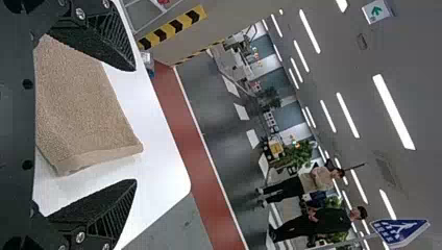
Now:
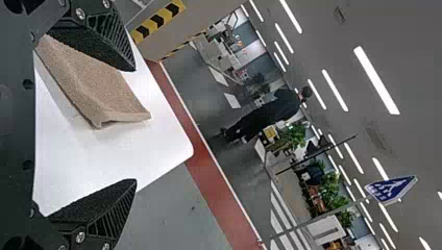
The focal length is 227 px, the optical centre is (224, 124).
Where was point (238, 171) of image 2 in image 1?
[238, 186]
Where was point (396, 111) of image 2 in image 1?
[412, 147]
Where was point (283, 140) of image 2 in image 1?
[288, 157]
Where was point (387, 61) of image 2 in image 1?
[407, 94]
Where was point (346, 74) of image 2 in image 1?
[361, 100]
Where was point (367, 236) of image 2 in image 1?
out of view
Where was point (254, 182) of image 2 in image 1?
[254, 199]
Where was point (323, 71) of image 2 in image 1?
[338, 94]
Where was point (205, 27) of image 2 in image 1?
[224, 37]
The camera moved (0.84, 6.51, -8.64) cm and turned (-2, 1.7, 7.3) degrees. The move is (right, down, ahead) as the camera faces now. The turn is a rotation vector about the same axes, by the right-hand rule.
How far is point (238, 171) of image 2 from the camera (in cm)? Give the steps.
In image 1: (238, 186)
Lens distortion: small
Without the rotation = (238, 186) rotated by (2, -1.7, -7.3) degrees = (238, 176)
Disparity in y = 176 − 171 = 5 px, too small to triangulate
Depth ≈ 402.6 cm
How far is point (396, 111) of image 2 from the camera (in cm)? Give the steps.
In image 1: (412, 147)
Lens distortion: small
Without the rotation = (412, 147) rotated by (2, -1.7, -7.3) degrees = (402, 116)
Disparity in x = 402 − 396 = 6 px, too small to triangulate
Depth ≈ 349.9 cm
